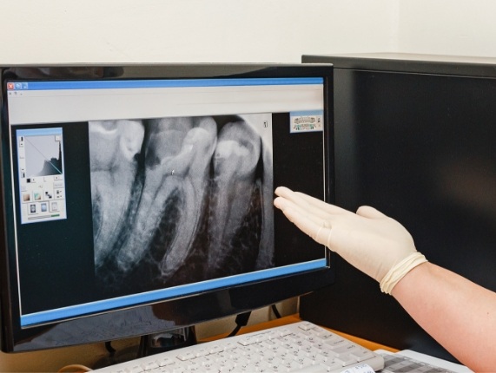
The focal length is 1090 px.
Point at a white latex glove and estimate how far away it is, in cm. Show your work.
Location: (355, 235)
Edges: (275, 193), (414, 266)
Apparent span = sqrt((414 - 275)^2 + (266 - 193)^2) = 157 px
Real span: about 19.0 cm
Depth = focal length * real span / apparent span = 1090 * 19.0 / 157 = 131.9 cm
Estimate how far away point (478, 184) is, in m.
1.446
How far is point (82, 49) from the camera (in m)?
1.479
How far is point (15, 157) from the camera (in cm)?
125.4
